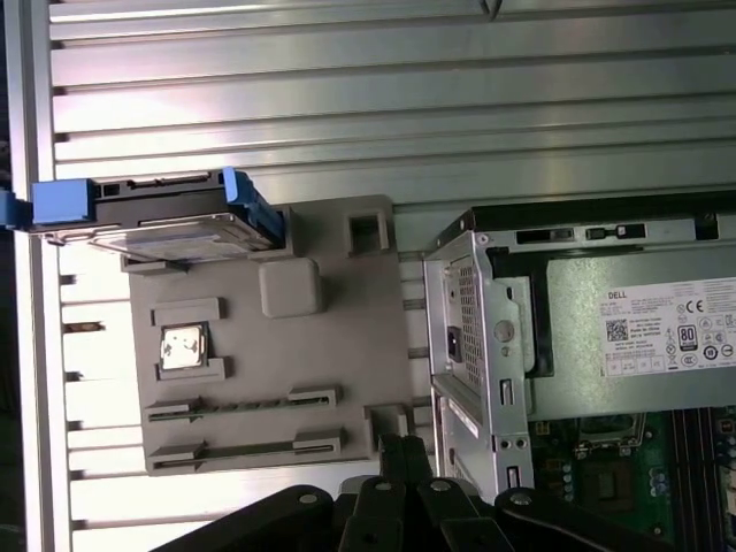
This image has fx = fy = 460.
**Question:** Let me know the depth of the single grey parts tray located at x=346, y=334. Use cm. Round it. Answer in a sentence.
**Answer:** In camera coordinates, the single grey parts tray located at x=346, y=334 has a depth of 37 cm.

**Question:** Looking at this photo, what's the depth of point x=661, y=352, in cm? Round it. Answer in a sentence.
**Answer:** Relative to the camera, point x=661, y=352 sits at a depth of 22 cm.

**Question:** Depth-wise, which is further back, point x=650, y=500 or point x=323, y=513? Answer in a sentence.
**Answer:** Given point x=650, y=500 and point x=323, y=513, the farther one from the lens is point x=650, y=500.

**Question:** Say which is more distant from the camera: point x=490, y=406 or point x=169, y=29. Answer in a sentence.
**Answer:** Of point x=490, y=406 and point x=169, y=29, the one farther from the camera is point x=169, y=29.

**Question:** How much distance lies between point x=169, y=29 and the single grey parts tray located at x=346, y=334, point to point, in cm? Round it. Answer in a sentence.
**Answer:** The actual distance between point x=169, y=29 and the single grey parts tray located at x=346, y=334 is close to 30 cm.

**Question:** What's the distance from my viewpoint to point x=415, y=296, in cm? Round it. Answer in a sentence.
**Answer:** From where the picture was taken, point x=415, y=296 is about 38 cm away.

**Question:** From the camera, how far is point x=285, y=354, in cm? Round it. Answer in a sentence.
**Answer:** Point x=285, y=354 sits 37 cm from the camera.

**Question:** Point x=661, y=352 to point x=650, y=500, how far, in cm? Round it. Answer in a sentence.
**Answer:** The actual distance between point x=661, y=352 and point x=650, y=500 is close to 21 cm.

